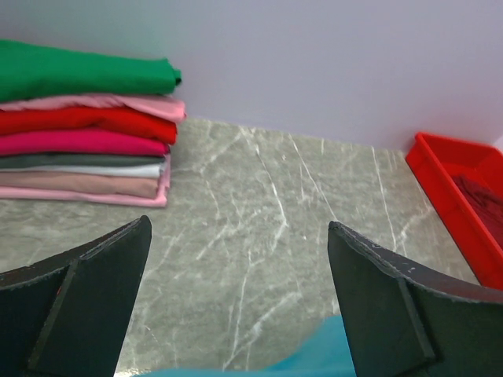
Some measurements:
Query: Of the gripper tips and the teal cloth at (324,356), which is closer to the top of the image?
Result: The gripper tips.
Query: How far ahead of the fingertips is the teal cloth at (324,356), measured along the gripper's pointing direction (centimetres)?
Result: Approx. 1.0 cm.
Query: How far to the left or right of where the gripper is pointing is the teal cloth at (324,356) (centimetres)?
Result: Right 10.7 cm.
